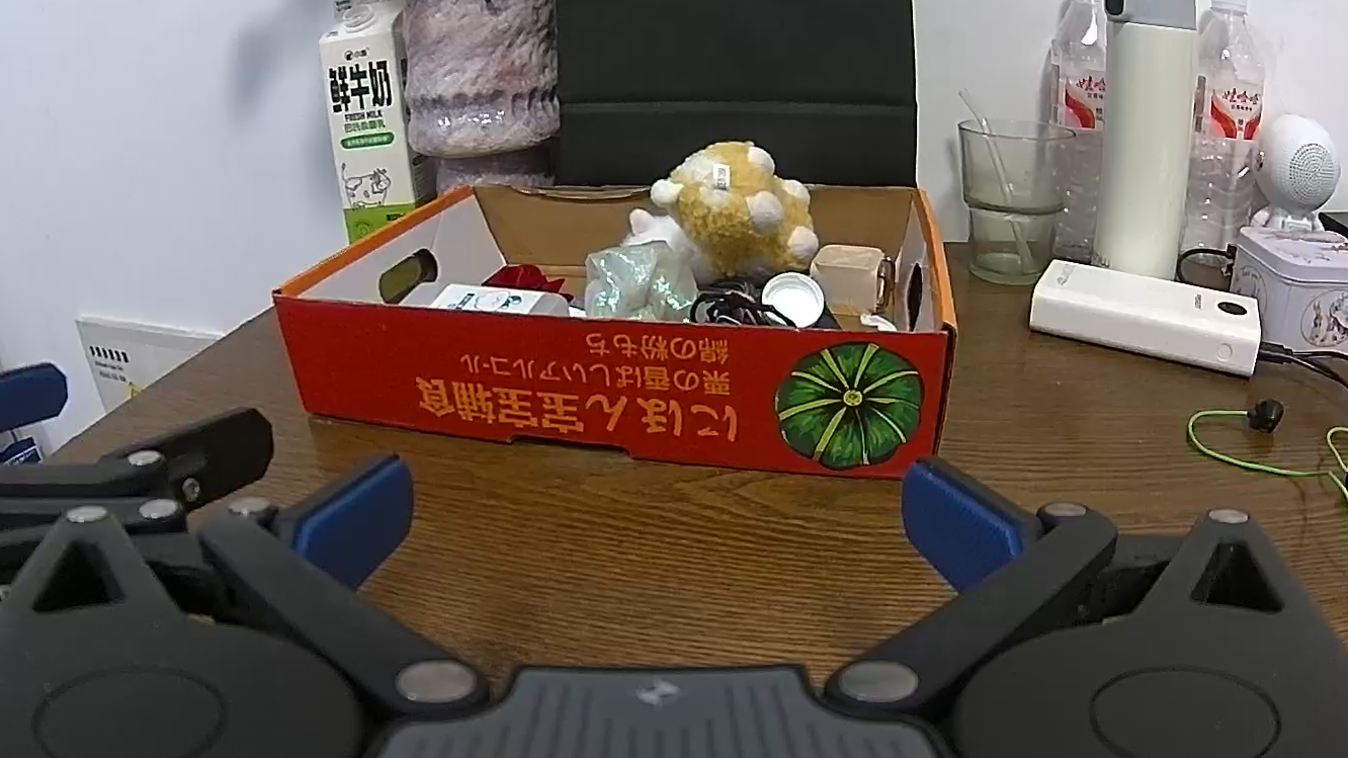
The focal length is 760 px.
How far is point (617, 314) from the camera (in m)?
0.363
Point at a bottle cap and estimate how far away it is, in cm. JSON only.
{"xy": [796, 300], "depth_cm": 36.2}
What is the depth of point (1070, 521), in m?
0.081
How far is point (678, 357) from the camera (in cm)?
30.3
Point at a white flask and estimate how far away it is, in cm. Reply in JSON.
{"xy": [1146, 120], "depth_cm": 40.0}
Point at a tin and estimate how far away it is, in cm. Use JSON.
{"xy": [1308, 282], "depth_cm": 33.2}
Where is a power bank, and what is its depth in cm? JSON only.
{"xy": [1146, 318], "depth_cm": 37.2}
